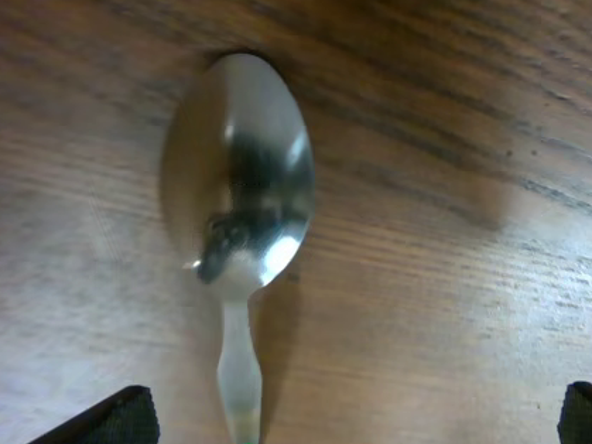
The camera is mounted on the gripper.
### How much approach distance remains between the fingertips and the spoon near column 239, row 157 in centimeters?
0.8

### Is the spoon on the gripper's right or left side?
left

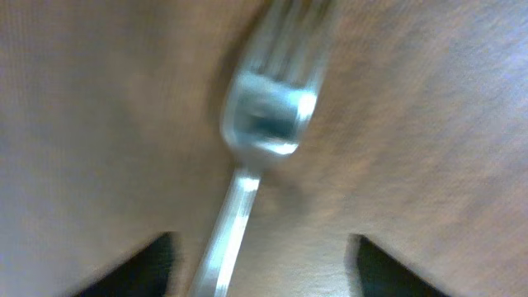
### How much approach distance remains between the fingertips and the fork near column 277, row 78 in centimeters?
2.6

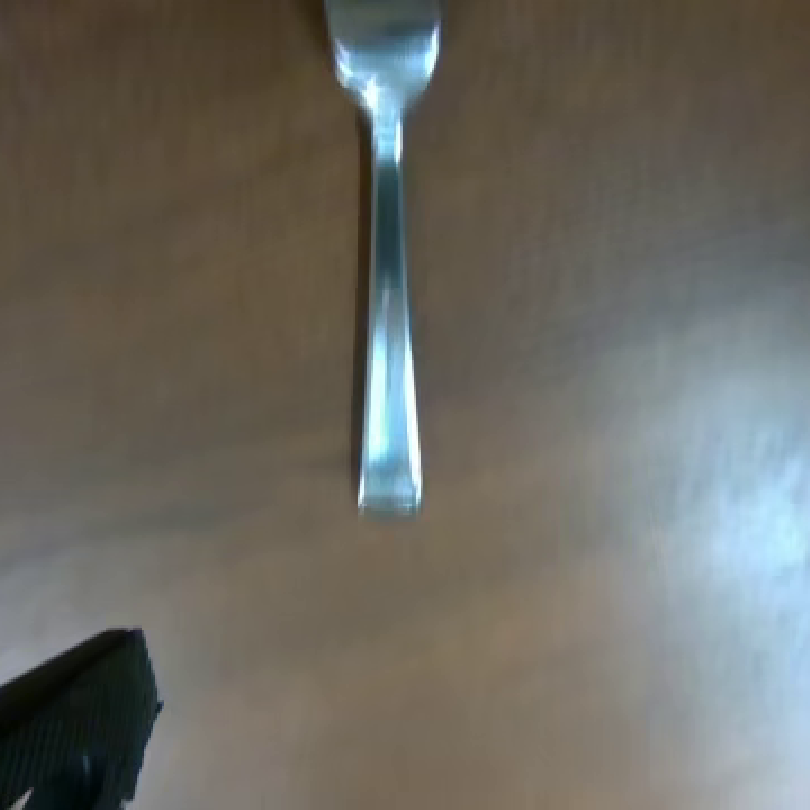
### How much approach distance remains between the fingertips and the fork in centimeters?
13.0

